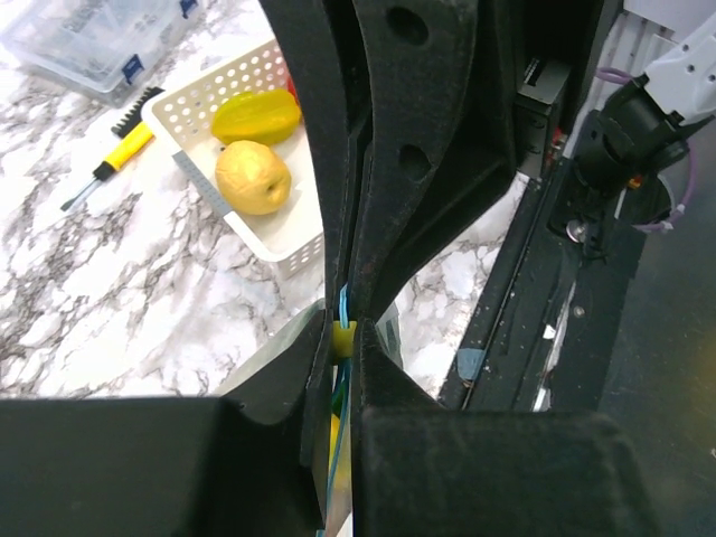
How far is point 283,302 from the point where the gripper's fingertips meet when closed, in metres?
0.306

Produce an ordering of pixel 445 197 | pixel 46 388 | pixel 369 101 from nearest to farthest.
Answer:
pixel 369 101
pixel 445 197
pixel 46 388

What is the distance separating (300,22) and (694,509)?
0.547 metres

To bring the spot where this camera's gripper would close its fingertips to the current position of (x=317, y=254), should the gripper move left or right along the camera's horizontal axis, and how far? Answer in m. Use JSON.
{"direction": "left", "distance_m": 0.039}

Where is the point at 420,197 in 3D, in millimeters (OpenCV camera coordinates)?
(14, -19, 107)

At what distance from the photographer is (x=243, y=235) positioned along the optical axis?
0.377 m

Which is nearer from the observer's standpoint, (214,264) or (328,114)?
(328,114)

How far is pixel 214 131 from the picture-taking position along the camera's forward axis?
47.0 cm

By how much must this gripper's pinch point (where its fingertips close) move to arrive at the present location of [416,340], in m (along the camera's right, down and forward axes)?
(0.063, 0.049, 0.299)

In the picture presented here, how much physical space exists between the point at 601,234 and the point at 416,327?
25.4 centimetres

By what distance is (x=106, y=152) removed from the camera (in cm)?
48.1

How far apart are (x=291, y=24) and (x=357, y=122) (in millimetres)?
26

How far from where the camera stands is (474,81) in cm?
9.6

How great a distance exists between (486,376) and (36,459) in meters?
0.450

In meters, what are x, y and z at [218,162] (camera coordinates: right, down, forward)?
(-0.138, -0.108, 0.425)

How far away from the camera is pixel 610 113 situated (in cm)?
44.1

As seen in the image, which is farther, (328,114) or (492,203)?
(492,203)

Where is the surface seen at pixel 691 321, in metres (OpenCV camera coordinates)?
(0.374, 0.054, 0.489)

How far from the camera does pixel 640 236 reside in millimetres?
521

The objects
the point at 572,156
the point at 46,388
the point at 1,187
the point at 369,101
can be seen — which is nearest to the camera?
the point at 369,101

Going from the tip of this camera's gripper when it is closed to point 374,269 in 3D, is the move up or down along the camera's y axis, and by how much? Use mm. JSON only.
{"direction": "up", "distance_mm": 20}

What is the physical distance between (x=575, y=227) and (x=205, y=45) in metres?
0.508

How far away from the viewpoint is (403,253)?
0.481 ft

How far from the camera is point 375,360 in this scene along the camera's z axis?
10.1 cm

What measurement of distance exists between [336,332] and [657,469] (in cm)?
46.3

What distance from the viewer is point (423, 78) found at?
7.9 cm

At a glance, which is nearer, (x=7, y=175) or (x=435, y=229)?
(x=435, y=229)
